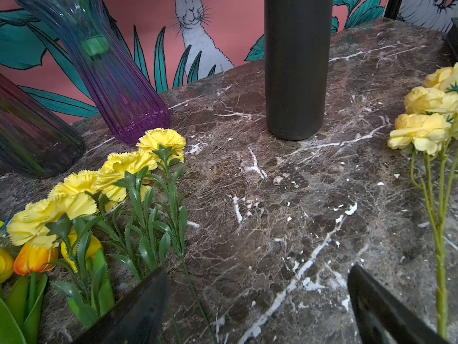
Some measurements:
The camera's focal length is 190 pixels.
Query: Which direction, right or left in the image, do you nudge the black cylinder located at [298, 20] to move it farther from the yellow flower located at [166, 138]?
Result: right
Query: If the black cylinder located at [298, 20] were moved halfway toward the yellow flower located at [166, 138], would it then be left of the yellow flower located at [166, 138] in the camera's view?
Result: no
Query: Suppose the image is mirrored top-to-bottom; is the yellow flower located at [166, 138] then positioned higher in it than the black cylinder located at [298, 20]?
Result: yes
